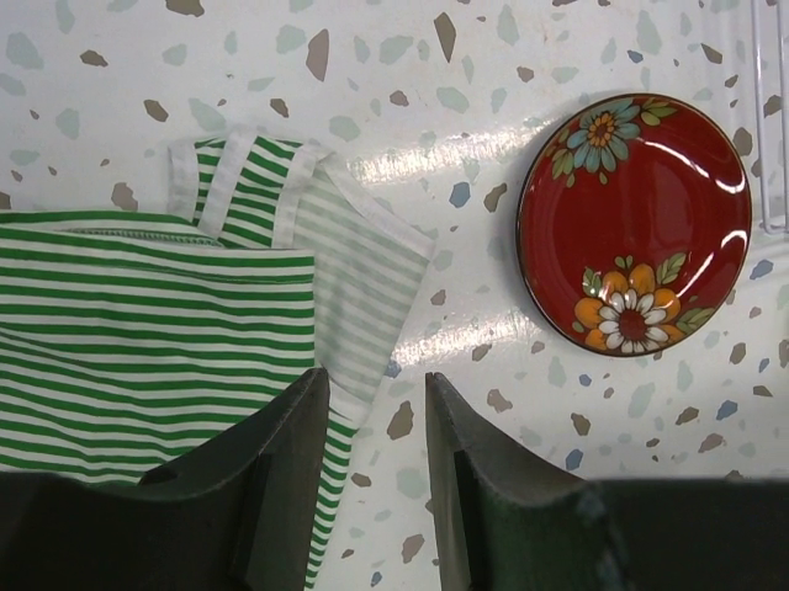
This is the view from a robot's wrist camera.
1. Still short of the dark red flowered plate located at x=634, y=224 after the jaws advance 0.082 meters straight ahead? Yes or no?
Yes.
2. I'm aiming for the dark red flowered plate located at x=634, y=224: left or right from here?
Right.
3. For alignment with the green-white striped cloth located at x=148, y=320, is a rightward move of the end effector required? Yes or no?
No.
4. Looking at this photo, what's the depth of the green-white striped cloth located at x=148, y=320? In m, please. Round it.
Approx. 0.26 meters.
